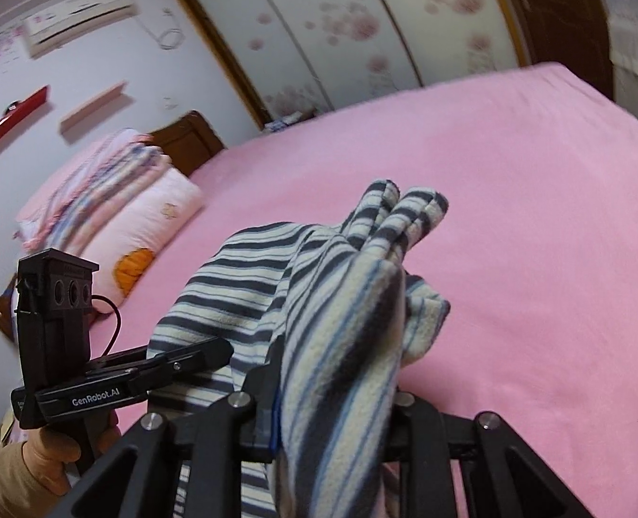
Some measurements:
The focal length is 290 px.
Query: When you look at this photo, can you tell me which of the two, the pillow at pixel 147,225 or the point at 274,134, is positioned farther away from the camera that took it?
A. the pillow at pixel 147,225 B. the point at 274,134
Result: B. the point at 274,134
Query: camera distance: the point at 344,440 less than the point at 490,60?
A. Yes B. No
Result: A. Yes
Query: How far back from the lens is the point at 454,387?
A. 47.7 cm B. 23.5 cm C. 96.9 cm D. 11.6 cm
Result: B. 23.5 cm
Query: From the camera's point of view, which is nearer: the point at 459,96 or the point at 375,78?
A. the point at 459,96 B. the point at 375,78
Result: A. the point at 459,96
Query: Straight-line distance, the point at 306,490 to the pillow at pixel 147,225?
A. 103.5 cm B. 418.5 cm C. 208.1 cm
Result: A. 103.5 cm
Query: What's the z-distance of the point at 306,490 from the camera?
A. 9.7 cm B. 13.8 cm C. 6.8 cm D. 19.8 cm
Result: C. 6.8 cm
